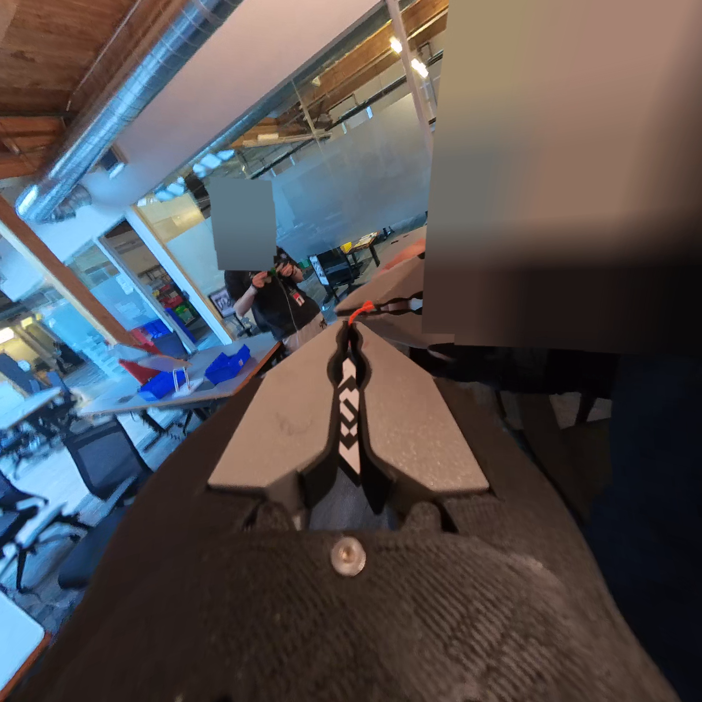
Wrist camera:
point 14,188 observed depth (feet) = 12
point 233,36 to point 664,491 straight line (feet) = 13
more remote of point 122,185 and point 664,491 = point 122,185
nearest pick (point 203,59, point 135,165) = point 203,59
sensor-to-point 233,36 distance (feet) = 8
